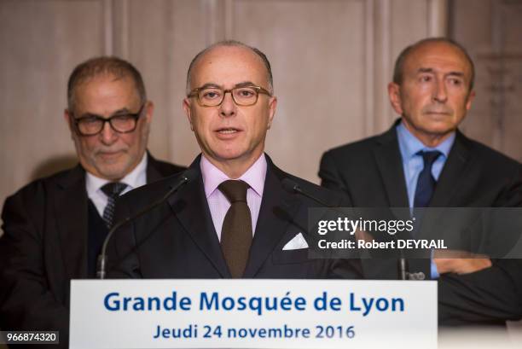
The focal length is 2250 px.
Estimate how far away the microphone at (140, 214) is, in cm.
372.2
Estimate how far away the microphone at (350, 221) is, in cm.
378.7
